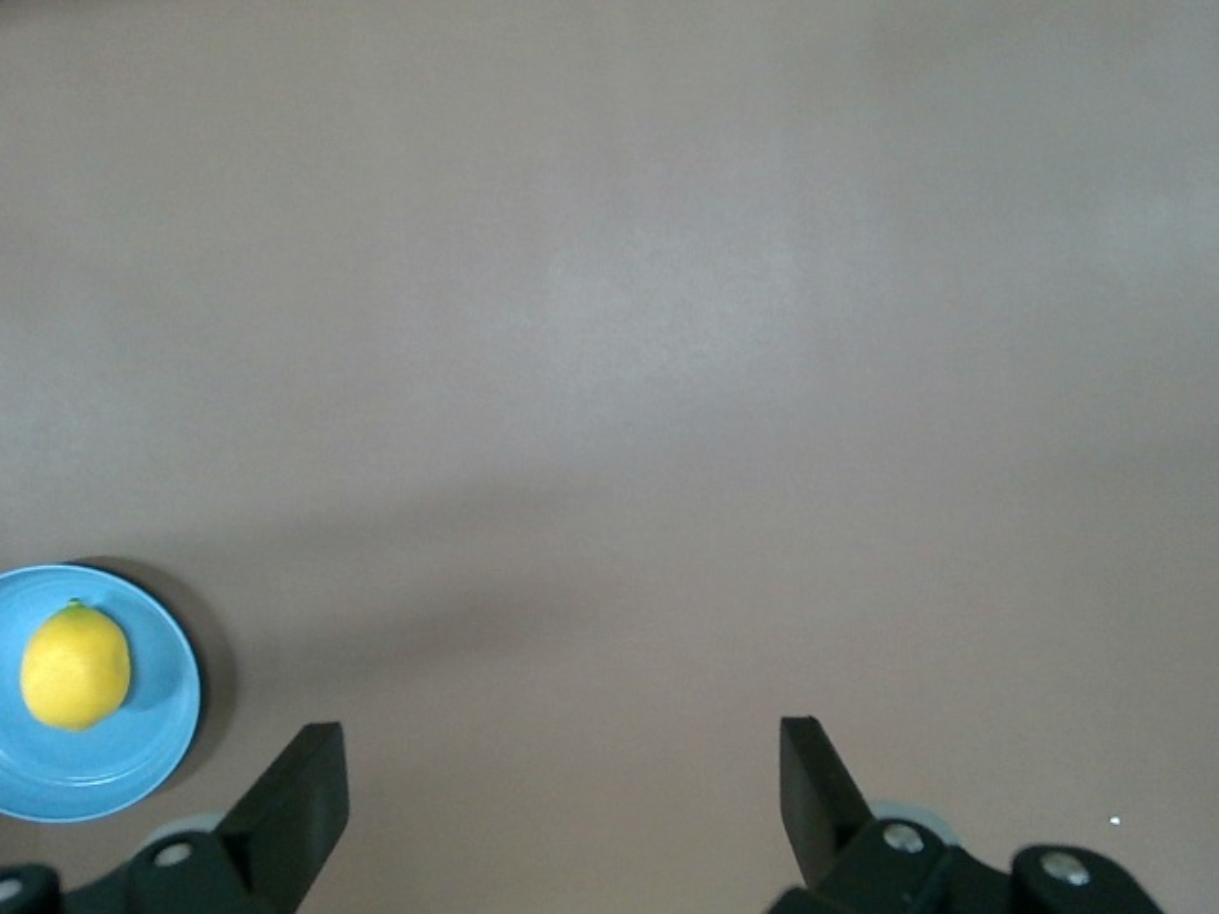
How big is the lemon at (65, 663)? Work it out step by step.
Physical span ≈ 7.3 cm
Edges: (30, 640), (120, 700)
Span in pixels = √((120 - 30)² + (700 - 640)²) = 108 px
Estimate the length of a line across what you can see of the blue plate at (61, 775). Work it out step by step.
Physical span ≈ 18.9 cm
Edges: (99, 572), (99, 815)
Span in pixels = 815 - 572 = 243 px
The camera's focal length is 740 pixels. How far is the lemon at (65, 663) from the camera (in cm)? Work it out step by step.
Depth = focal length · physical span / span in pixels = 740 · 7.3 / 108 = 50.0 cm
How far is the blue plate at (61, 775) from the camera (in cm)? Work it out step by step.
Depth = focal length · physical span / span in pixels = 740 · 18.9 / 243 = 57.6 cm
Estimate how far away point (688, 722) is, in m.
0.615
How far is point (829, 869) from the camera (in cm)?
11.0
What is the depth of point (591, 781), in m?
0.612
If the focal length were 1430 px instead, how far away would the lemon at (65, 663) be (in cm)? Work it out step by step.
Depth = focal length · physical span / span in pixels = 1430 · 7.3 / 108 = 96.7 cm
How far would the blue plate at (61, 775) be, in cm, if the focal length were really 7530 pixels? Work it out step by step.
Depth = focal length · physical span / span in pixels = 7530 · 18.9 / 243 = 585.7 cm
